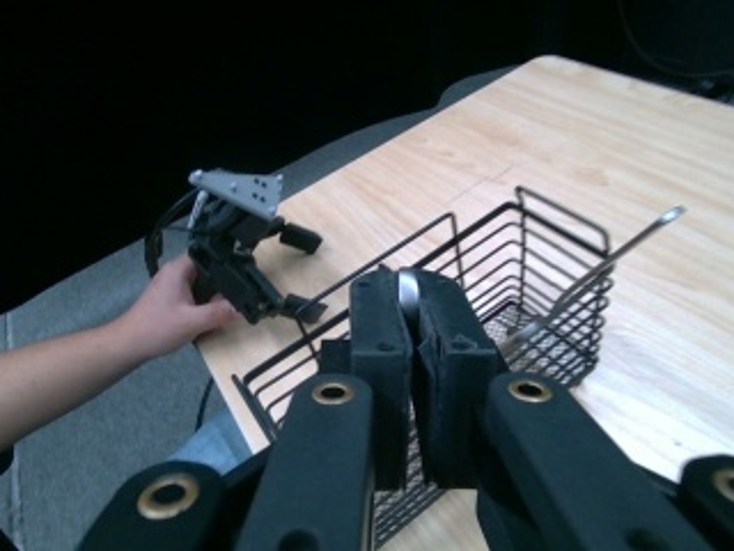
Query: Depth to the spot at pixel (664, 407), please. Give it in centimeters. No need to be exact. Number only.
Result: 34
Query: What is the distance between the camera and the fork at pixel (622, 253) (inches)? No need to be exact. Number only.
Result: 9
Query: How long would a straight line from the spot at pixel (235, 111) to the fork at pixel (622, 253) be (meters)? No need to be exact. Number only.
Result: 1.32
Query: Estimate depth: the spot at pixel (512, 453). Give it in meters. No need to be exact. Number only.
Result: 0.06
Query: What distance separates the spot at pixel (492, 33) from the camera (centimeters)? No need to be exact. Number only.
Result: 164
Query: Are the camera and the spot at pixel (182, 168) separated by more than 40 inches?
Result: yes
